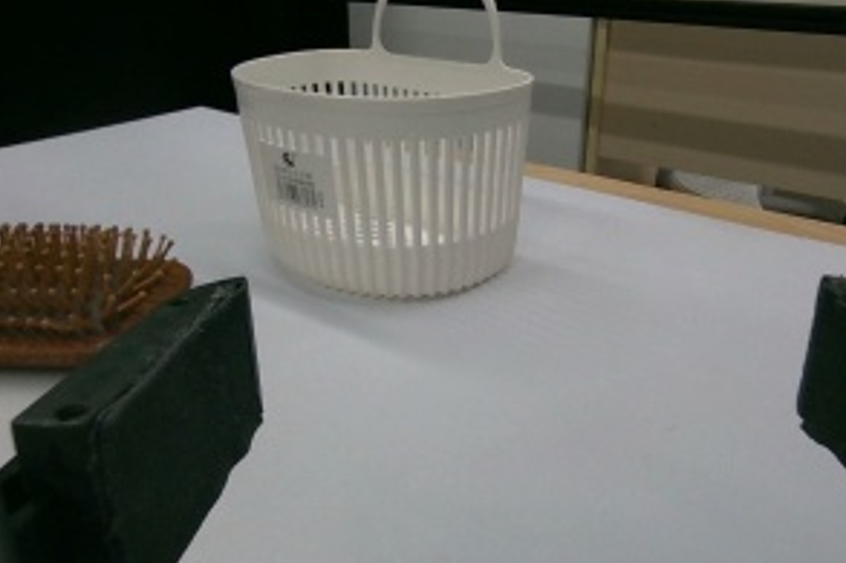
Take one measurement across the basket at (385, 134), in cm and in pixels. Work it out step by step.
Actual span ~ 13.6 cm
Edge pixels: (253, 161), (527, 104)
Apparent span = sqrt((527 - 253)**2 + (161 - 104)**2) = 280 px
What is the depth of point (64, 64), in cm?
132.4
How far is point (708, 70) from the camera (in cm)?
135.0
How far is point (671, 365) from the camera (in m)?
0.264
